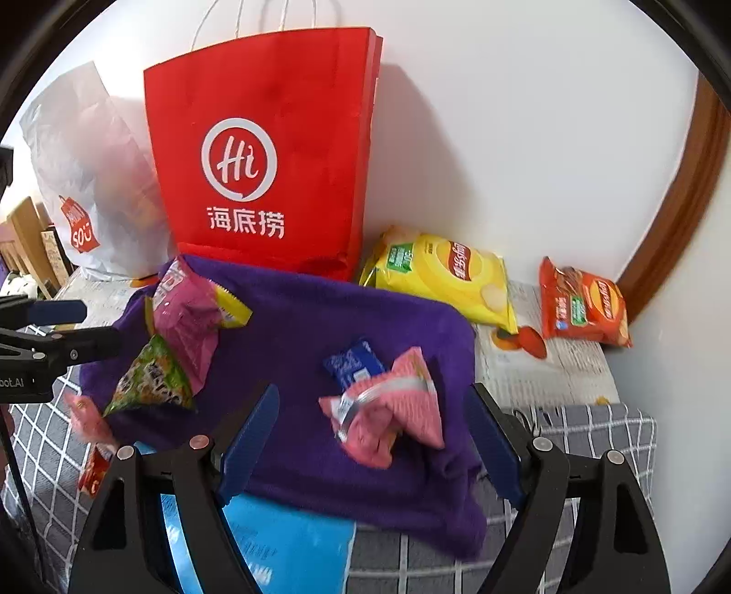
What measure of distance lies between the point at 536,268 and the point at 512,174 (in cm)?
15.9

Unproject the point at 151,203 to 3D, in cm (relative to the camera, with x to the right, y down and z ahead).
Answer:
(-27.7, -13.7, 25.6)

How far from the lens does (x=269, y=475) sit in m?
0.173

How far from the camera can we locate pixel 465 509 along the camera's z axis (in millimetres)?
147

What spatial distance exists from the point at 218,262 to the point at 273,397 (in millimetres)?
244

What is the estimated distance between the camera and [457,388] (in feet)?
0.708

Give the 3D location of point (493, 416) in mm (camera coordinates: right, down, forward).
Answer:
(41, 35, 83)

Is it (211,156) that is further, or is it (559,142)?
(559,142)

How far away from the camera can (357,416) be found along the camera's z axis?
0.584ft

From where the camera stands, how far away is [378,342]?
265mm

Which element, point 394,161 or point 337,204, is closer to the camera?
point 337,204

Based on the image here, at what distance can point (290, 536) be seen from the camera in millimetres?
108

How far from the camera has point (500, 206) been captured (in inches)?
12.52

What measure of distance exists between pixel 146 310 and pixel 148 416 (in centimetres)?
9.6

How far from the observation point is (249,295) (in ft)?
0.943

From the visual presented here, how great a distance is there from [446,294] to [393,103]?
220 mm

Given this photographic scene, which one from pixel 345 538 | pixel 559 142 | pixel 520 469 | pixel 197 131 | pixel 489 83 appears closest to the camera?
pixel 520 469
